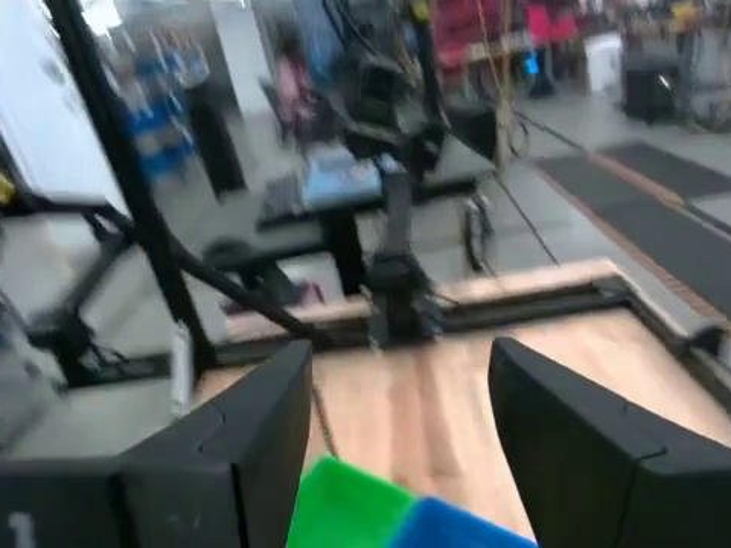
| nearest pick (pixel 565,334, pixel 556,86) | Pixel 565,334. |
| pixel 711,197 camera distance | 9.9 feet. |
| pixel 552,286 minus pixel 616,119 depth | -13.1 feet. |
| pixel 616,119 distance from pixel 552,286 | 15.7 feet. |
